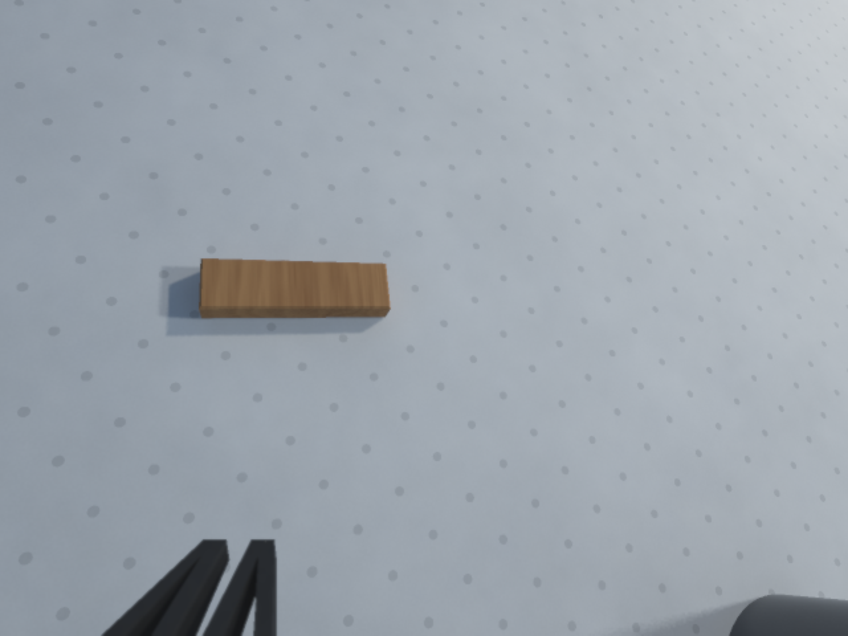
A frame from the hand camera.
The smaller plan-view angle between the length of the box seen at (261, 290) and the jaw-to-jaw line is 7°.
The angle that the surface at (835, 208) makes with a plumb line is 90°.
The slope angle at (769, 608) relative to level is 88°.
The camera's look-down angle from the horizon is 63°.
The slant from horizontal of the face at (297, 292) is 0°.
